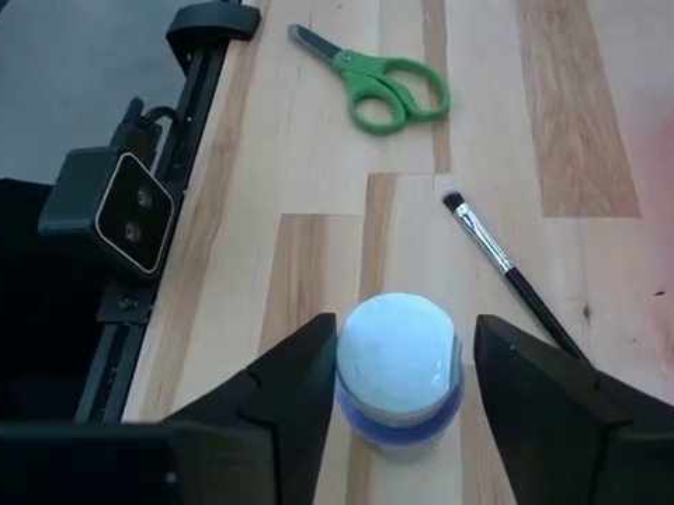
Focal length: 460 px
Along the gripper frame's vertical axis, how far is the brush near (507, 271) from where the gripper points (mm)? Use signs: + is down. 23
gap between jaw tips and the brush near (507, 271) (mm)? 111
